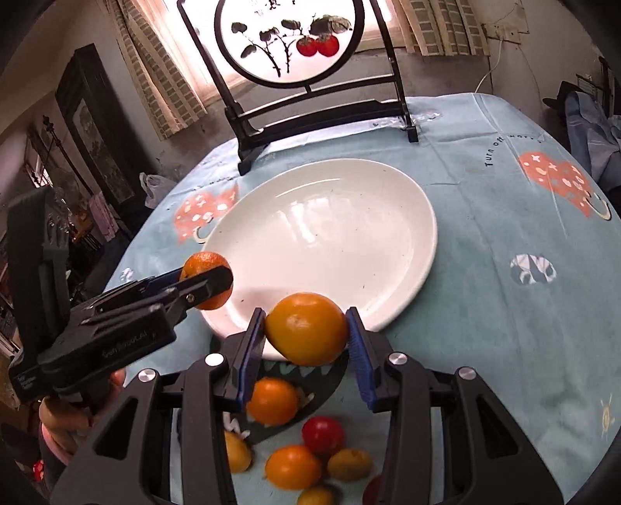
Input: What depth would a depth sensor at the camera report for the smoother orange near x=306, y=328? Use cm.
Output: I'd estimate 10.2 cm.
Input: Between pixel x=167, y=159 and pixel x=377, y=267, what's closest to the camera?
Output: Pixel x=377, y=267 is nearer.
Input: Which has the larger depth value, the red tomato near x=323, y=434 or pixel x=333, y=392?
Output: Looks like pixel x=333, y=392.
Input: What's the camera depth reading for pixel x=129, y=274? Use cm.
Output: Around 36.9 cm.
Input: Please estimate how far the red tomato near x=323, y=434 lies from pixel x=456, y=305. Use cm.
Output: ~13.6 cm
Input: Please tell me whether pixel x=456, y=305 or pixel x=479, y=135 is farther from the camera.
Output: Looks like pixel x=479, y=135.
Input: Would you say pixel x=395, y=195 sits under 10 cm away from the camera?
Output: no
Input: I'm wondering how far pixel x=377, y=267 is from the smoother orange near x=306, y=328. Use cm.
Output: ~12.5 cm
